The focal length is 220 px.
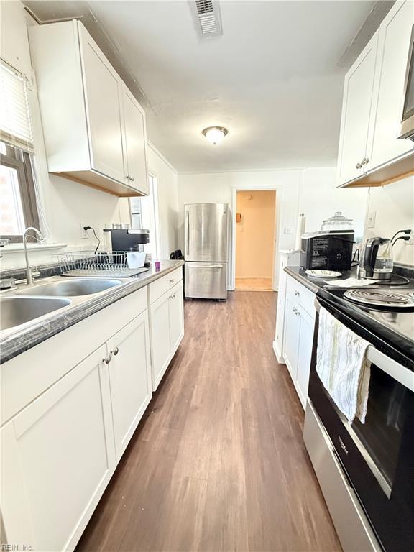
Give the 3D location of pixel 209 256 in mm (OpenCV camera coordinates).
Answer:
(45, -351, 3881)

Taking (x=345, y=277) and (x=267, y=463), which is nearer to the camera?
(x=267, y=463)

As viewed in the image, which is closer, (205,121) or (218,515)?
(218,515)

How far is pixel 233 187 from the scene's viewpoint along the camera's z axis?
437cm

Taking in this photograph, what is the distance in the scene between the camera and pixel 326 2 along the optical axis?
47.1 inches

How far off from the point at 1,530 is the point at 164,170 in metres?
3.97

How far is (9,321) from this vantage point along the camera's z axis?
0.94 metres

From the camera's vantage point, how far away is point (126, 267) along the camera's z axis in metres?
1.67

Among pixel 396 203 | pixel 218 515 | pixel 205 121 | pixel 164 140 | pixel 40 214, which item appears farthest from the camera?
pixel 164 140

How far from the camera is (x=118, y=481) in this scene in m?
1.06

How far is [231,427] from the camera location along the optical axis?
1.36 meters

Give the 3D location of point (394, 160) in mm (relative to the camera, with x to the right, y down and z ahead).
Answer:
(984, -604, 1146)

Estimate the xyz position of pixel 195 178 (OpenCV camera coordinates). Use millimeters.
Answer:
(-242, -1983, 4457)

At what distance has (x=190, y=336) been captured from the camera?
8.41ft

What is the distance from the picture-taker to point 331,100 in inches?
81.4

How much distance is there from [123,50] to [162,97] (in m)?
0.55

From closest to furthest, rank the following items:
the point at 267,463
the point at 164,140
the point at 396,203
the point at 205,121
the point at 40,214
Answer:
the point at 267,463 < the point at 40,214 < the point at 396,203 < the point at 205,121 < the point at 164,140

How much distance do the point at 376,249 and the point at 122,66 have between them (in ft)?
7.17

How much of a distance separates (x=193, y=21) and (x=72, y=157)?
107 centimetres

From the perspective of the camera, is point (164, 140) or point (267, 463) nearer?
point (267, 463)

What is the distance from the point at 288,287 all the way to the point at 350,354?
109 cm

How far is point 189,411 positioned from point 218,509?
0.57 metres

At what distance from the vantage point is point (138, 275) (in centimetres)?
139
